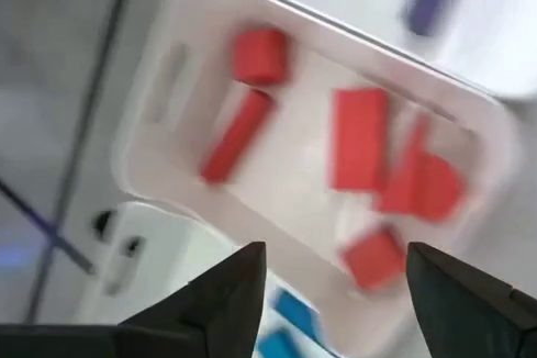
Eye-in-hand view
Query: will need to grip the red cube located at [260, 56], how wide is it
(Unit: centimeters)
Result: Approximately 3.7 centimeters
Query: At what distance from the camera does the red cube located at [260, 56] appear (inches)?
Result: Approximately 9.1 inches
